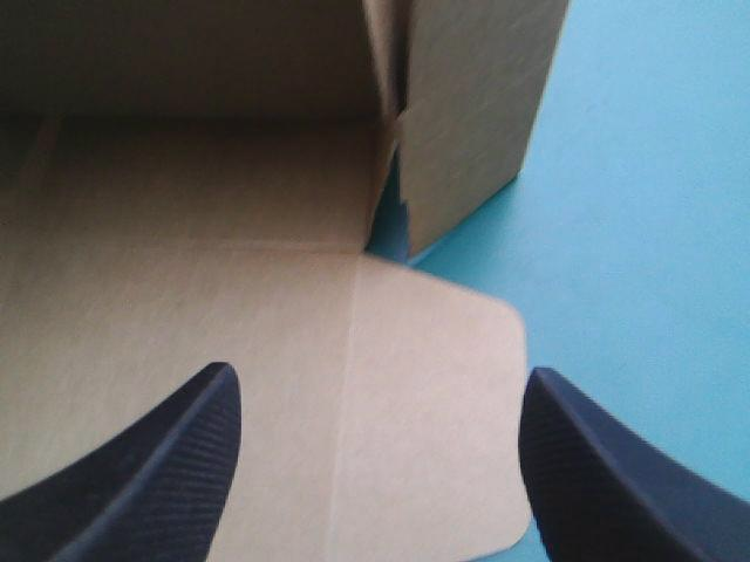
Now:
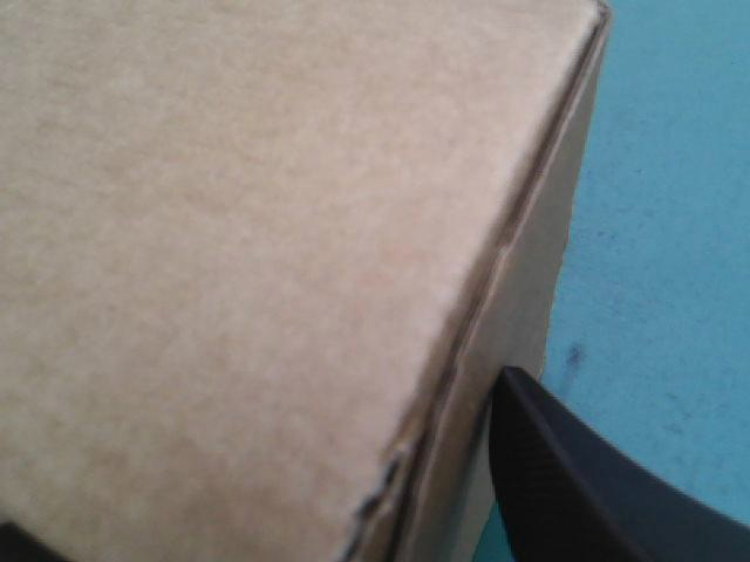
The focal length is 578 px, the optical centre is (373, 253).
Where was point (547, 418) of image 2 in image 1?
on the gripper
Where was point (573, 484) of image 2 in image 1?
on the gripper
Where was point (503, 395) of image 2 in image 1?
on the gripper
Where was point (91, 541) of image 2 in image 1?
on the gripper
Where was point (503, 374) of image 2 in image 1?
on the gripper
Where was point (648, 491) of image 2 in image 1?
on the gripper
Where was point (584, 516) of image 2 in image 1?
on the gripper
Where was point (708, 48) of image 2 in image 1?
out of view
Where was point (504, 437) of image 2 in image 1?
on the gripper
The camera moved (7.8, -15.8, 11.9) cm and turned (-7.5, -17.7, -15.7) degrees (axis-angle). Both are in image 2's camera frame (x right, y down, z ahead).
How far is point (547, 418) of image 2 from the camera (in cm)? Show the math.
Same point in image 1: it moves with the camera, so can't triangulate
Depth ≈ 9.5 cm
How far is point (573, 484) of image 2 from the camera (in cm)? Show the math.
Same point in image 1: it moves with the camera, so can't triangulate
Depth ≈ 7.8 cm
